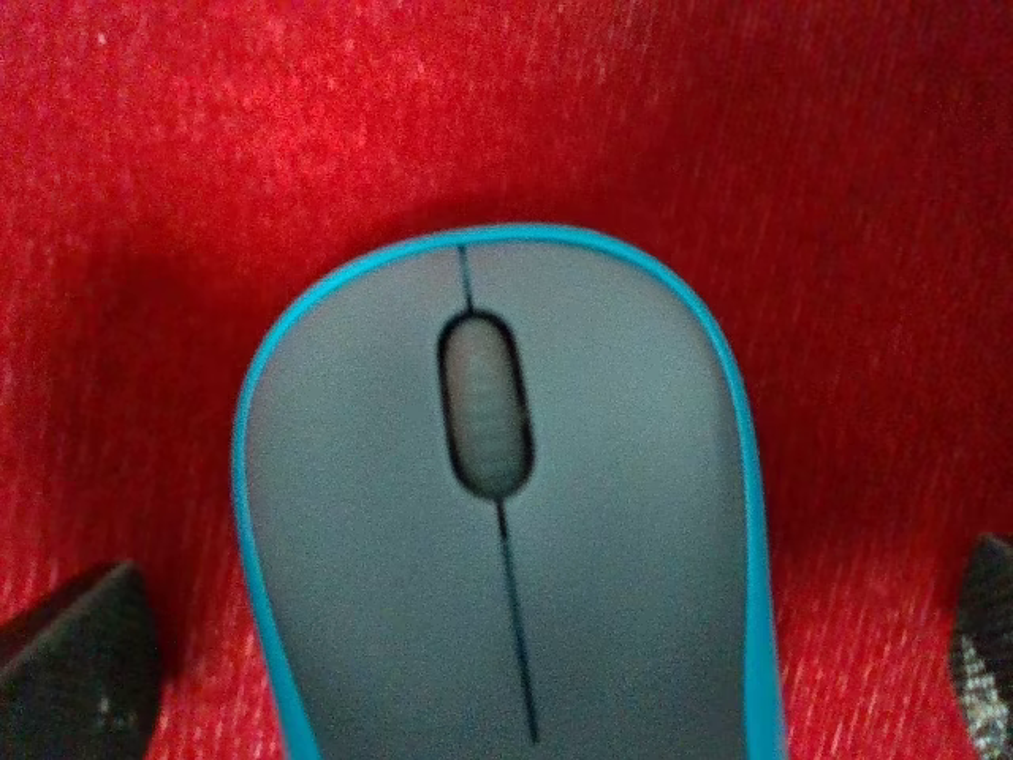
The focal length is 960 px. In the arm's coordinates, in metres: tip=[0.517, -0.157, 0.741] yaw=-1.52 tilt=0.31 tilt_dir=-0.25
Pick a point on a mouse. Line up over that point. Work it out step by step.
Mouse: pixel (497, 490)
Where the gripper would land: (542, 620)
Error right in the image ≈ -0.007 m
Error up in the image ≈ 0.022 m
Image right, in the arm's axes = (cos(yaw), sin(yaw)) = (cos(-1.52), sin(-1.52)) = (0.051, -0.999)
Image up, in the arm's axes = (-sin(yaw), cos(yaw)) = (0.999, 0.051)
Move = error right × image right + error up × image up = -0.007 × (0.051, -0.999) + 0.022 × (0.999, 0.051) = (0.022, 0.008) m
Target = tip + move = (0.517, -0.157) + (0.022, 0.008) = (0.539, -0.149) m
Distance to move = √(0.022² + 0.008²) = 0.023 m
Lined up before moving (within 0.02 m)? 0.023 ≥ 0.02, so no
